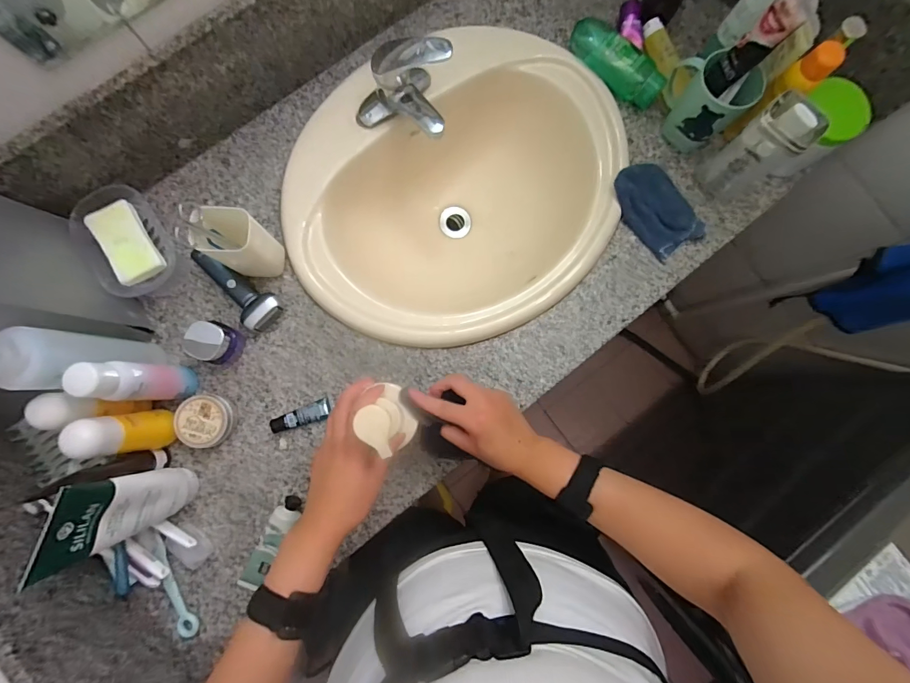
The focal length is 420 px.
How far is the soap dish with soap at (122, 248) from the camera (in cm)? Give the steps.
Opposite edges: (93, 192), (156, 292)
Physical span ~ 16.2 cm
Span in the image = sqrt((156 - 93)**2 + (292 - 192)**2) = 118 px
Distance from the camera = focal length * physical span / span in the image = 420 * 16.2 / 118 = 57.7 cm
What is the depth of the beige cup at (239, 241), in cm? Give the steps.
Opposite edges: (196, 214), (285, 263)
Physical span ~ 13.1 cm
Span in the image = sqrt((285 - 196)**2 + (263 - 214)**2) = 102 px
Distance from the camera = focal length * physical span / span in the image = 420 * 13.1 / 102 = 53.9 cm
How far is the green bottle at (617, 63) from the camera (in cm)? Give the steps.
Opposite edges: (577, 21), (656, 100)
Physical span ~ 17.3 cm
Span in the image = sqrt((656 - 577)**2 + (100 - 21)**2) = 112 px
Distance from the camera = focal length * physical span / span in the image = 420 * 17.3 / 112 = 64.9 cm
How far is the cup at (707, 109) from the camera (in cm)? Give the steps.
Opposite edges: (666, 141), (758, 67)
Physical span ~ 16.9 cm
Span in the image = sqrt((758 - 666)**2 + (141 - 67)**2) = 118 px
Distance from the camera = focal length * physical span / span in the image = 420 * 16.9 / 118 = 60.2 cm
